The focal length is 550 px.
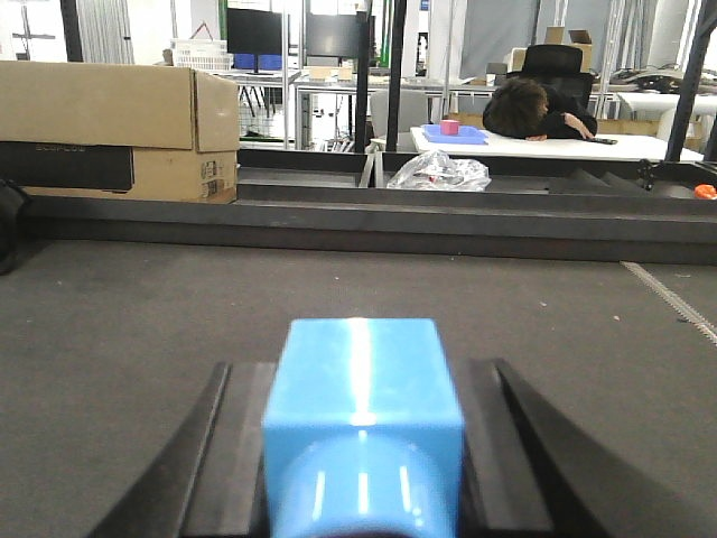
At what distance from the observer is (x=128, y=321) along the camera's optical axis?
69.4 cm

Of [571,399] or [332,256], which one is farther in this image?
[332,256]

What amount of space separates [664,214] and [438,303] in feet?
2.144

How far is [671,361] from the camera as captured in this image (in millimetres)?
645

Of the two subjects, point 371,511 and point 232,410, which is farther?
point 232,410

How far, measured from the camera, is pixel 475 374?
0.102 metres

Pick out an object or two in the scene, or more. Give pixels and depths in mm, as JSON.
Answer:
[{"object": "blue block", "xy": [365, 392], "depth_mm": 85}]

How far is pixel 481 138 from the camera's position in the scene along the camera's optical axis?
213.3 cm

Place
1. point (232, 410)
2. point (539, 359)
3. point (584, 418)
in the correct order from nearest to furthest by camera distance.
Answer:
point (232, 410)
point (584, 418)
point (539, 359)

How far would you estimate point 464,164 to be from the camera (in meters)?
1.645

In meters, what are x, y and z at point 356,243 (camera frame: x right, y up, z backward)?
(0.001, 0.012, -0.928)

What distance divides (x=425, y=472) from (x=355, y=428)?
0.036ft

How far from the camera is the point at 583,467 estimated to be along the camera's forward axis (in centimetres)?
7.7

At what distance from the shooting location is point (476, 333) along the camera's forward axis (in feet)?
2.261

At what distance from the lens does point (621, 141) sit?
7.291ft

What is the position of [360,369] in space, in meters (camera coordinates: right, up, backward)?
(0.001, -0.019, -0.091)

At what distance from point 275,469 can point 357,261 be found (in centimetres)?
81.3

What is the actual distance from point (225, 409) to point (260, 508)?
0.021m
